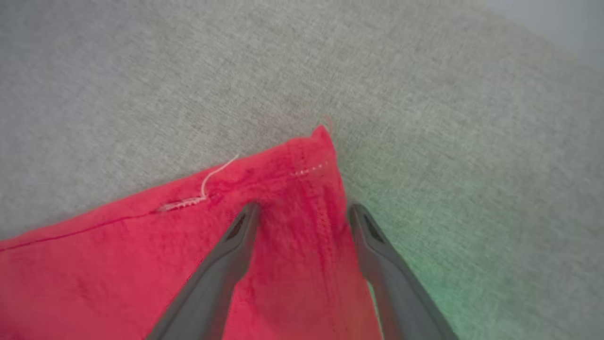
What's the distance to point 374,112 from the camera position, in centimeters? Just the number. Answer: 11.7
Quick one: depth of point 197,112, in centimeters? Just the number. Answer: 12.3
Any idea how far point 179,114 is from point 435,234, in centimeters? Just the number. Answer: 14.2
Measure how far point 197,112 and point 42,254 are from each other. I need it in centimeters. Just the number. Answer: 10.1
